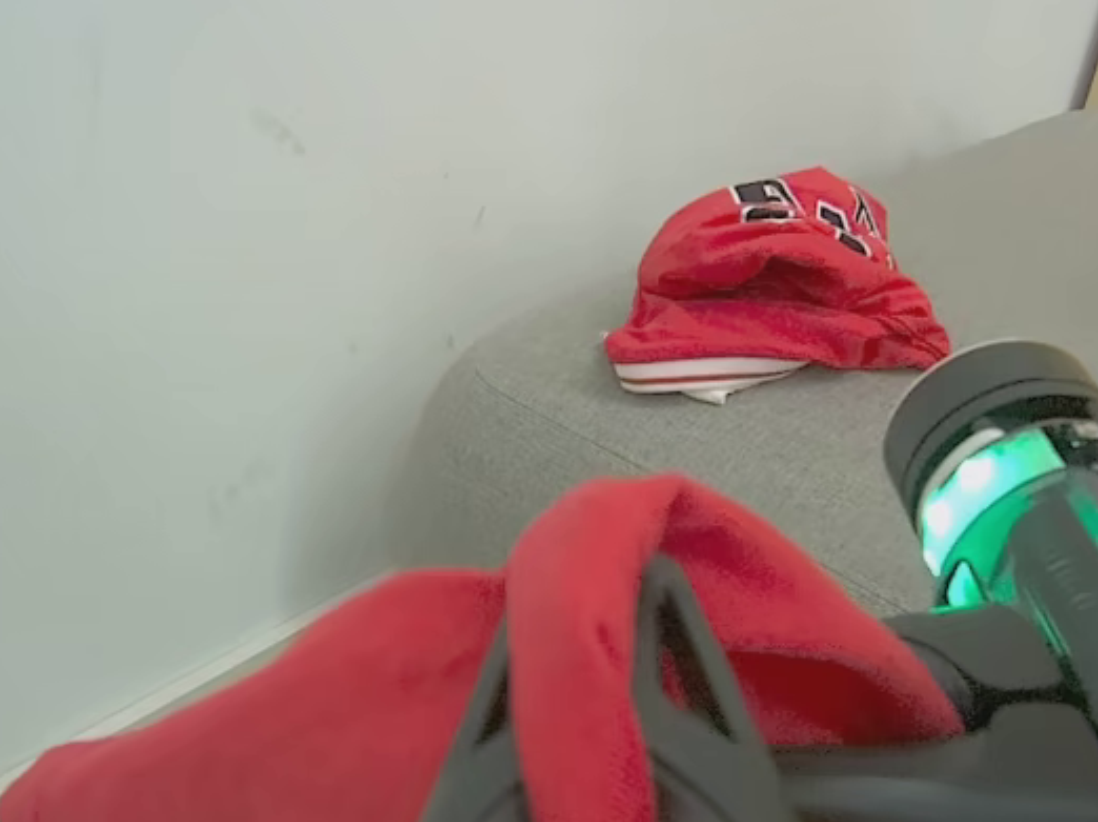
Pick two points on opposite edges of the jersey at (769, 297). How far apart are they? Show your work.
Real size ≈ 11.3 cm
Edge pixels: (751, 182), (783, 377)
Size in pixels = √((783 − 751)² + (377 − 182)²) = 198 px
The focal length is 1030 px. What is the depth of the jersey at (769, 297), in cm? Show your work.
Distance = focal length × real size ÷ size in pixels = 1030 × 11.3 ÷ 198 = 58.8 cm
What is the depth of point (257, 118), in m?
0.60
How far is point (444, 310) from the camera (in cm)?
78.1
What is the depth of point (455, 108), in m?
0.71
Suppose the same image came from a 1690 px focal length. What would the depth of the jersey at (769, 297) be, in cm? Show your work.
Distance = focal length × real size ÷ size in pixels = 1690 × 11.3 ÷ 198 = 96.4 cm
